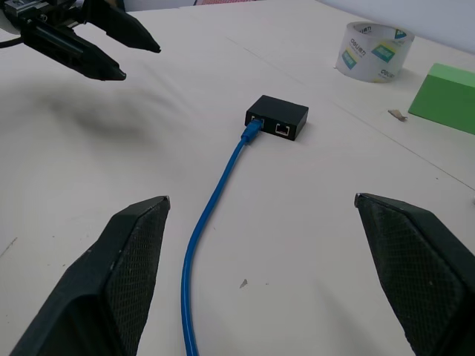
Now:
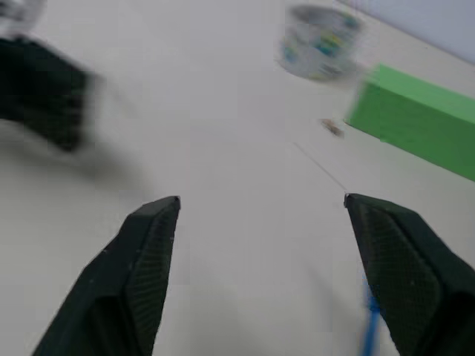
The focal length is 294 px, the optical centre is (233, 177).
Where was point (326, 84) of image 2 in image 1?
[383, 85]
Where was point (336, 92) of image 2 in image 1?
[393, 91]
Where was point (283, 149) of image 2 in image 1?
[361, 132]
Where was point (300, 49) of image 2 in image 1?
[360, 56]
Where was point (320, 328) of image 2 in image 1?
hidden
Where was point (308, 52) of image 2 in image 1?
[367, 58]
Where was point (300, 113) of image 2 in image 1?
[367, 107]
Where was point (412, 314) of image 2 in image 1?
on the gripper
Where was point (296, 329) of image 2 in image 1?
hidden
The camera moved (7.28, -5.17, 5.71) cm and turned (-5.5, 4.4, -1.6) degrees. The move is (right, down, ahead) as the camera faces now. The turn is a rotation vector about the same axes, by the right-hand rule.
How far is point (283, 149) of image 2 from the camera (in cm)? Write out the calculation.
Match in image 1: (361, 132)
Lens distortion: small
Corrected for the turn = (361, 132) rotated by (5.5, -4.4, 1.6) degrees = (339, 108)
Parallax in x = 339 - 283 = 56 px
Pixels from centre = 339 - 233 = 106 px
Depth = (focal length · move right - pixels from centre · move ahead) / parallax = (294 · 7.28 - 106 · 5.71) / 56 = (2140.32 - 605.26) / 56 = 1535.06 / 56 = 27.4 cm
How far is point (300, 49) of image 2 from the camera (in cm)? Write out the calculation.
Match in image 1: (360, 56)
Lens distortion: small
Corrected for the turn = (360, 56) rotated by (5.5, -4.4, 1.6) degrees = (343, 29)
Parallax in x = 343 - 300 = 43 px
Pixels from centre = 343 - 233 = 110 px
Depth = (focal length · move right - pixels from centre · move ahead) / parallax = (294 · 7.28 - 110 · 5.71) / 43 = (2140.32 - 628.1) / 43 = 1512.22 / 43 = 35.2 cm
